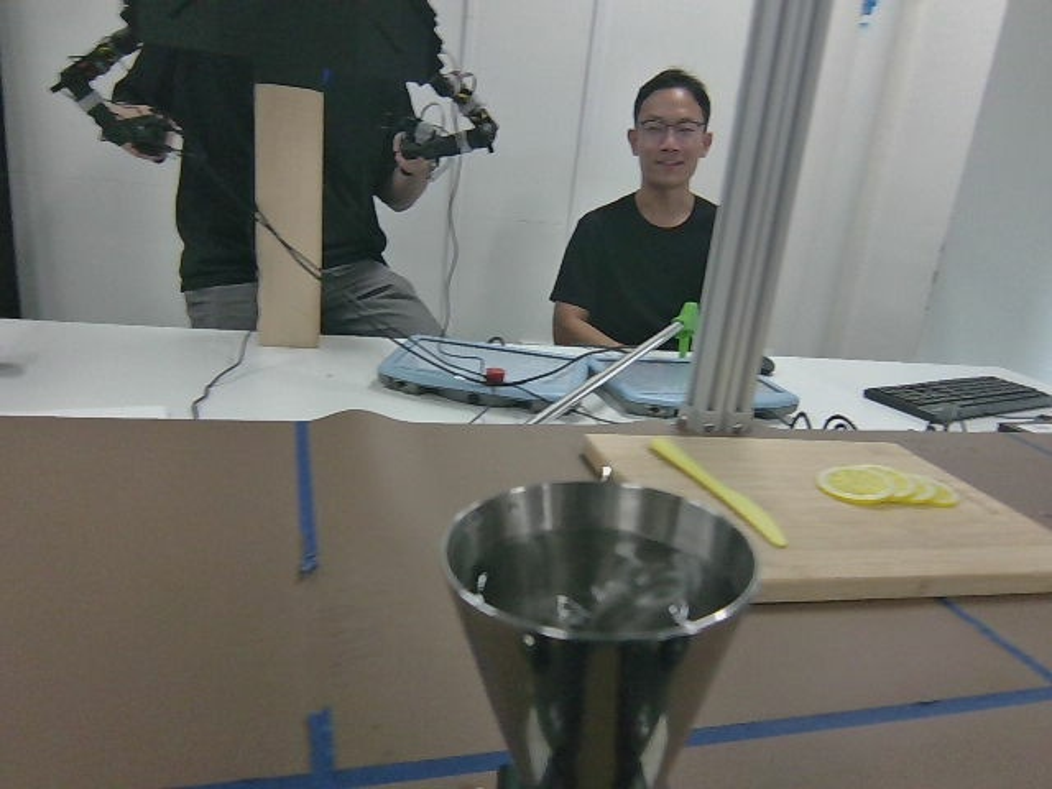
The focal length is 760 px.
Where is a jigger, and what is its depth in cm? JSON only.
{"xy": [600, 592], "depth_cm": 13.4}
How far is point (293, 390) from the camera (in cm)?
104.6
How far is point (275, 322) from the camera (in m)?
1.217
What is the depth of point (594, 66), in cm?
251.1
